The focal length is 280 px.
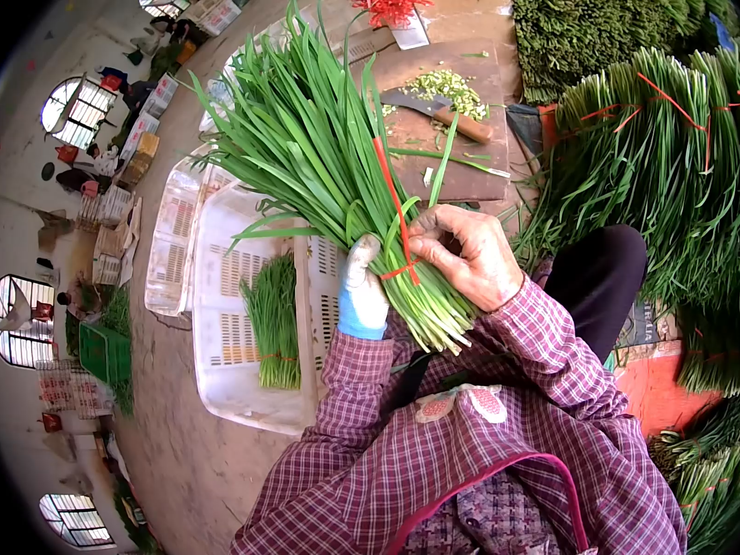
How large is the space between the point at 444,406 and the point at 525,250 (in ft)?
1.88

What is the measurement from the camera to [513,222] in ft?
2.34

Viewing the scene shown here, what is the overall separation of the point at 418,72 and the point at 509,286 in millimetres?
520

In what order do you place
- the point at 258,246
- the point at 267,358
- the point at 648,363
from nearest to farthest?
the point at 648,363, the point at 267,358, the point at 258,246

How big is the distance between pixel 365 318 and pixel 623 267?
13.46 inches

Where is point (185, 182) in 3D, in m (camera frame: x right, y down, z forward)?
(-0.927, -0.459, 1.134)

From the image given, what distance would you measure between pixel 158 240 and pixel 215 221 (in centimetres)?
51.4

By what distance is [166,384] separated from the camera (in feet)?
4.73

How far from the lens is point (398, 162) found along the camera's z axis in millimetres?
479

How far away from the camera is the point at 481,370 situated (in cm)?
38.9

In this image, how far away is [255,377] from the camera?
0.91 m

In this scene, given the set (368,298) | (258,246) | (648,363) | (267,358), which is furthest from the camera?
(258,246)

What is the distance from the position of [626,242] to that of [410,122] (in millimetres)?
423

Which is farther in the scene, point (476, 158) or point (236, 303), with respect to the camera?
point (236, 303)

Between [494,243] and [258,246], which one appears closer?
[494,243]

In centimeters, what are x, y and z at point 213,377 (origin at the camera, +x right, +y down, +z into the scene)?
(-49.8, 31.3, 75.5)

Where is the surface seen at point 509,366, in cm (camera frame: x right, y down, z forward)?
(20.1, 13.1, 36.4)

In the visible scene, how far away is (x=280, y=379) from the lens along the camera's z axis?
2.901ft

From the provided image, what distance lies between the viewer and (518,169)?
72.1 cm

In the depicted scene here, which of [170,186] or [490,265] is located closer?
[490,265]

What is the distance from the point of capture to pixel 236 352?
0.88m

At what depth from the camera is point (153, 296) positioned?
40.38 inches

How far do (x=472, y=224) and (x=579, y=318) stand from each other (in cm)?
22.9
